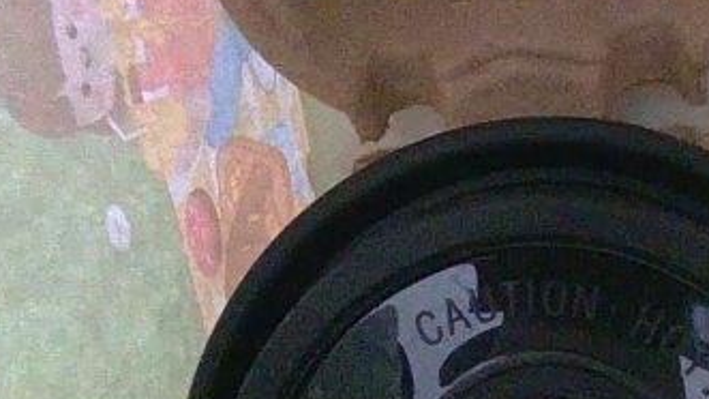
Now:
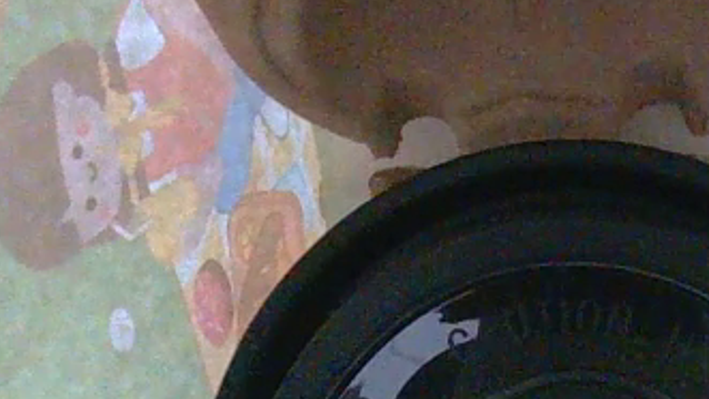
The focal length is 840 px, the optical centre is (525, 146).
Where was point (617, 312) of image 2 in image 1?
moved
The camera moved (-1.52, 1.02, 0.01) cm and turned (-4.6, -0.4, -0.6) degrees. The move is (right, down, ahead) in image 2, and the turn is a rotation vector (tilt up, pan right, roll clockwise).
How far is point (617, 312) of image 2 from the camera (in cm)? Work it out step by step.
In image 1: it moved, so can't triangulate
Depth by eye ≈ 8.5 cm
